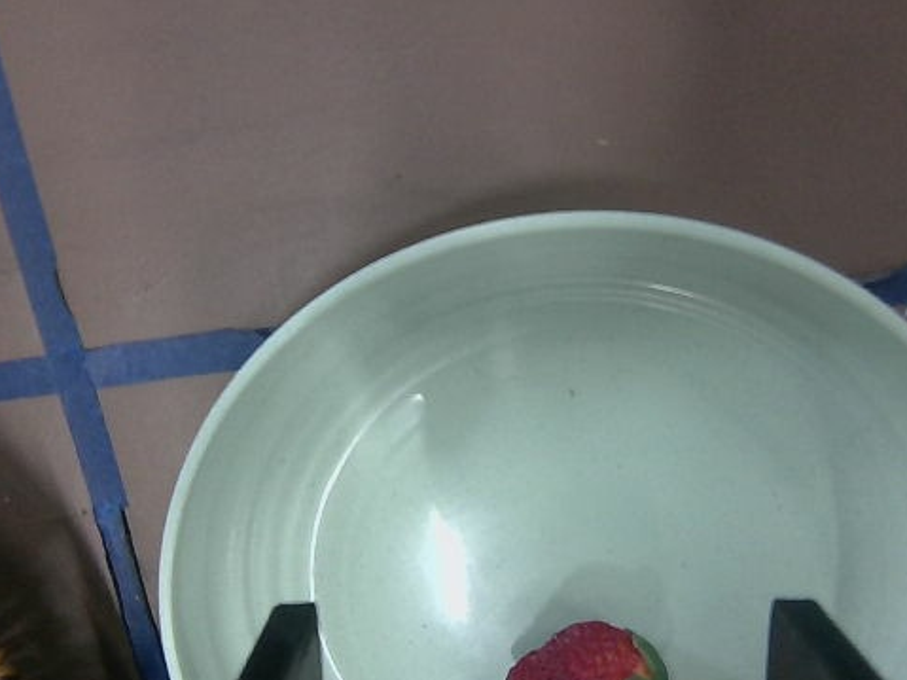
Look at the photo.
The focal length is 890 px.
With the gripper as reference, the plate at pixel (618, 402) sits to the right.
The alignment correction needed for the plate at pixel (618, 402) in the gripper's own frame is 1.9 centimeters right and 3.2 centimeters up.
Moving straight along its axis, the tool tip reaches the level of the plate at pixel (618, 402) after 5.4 centimeters.
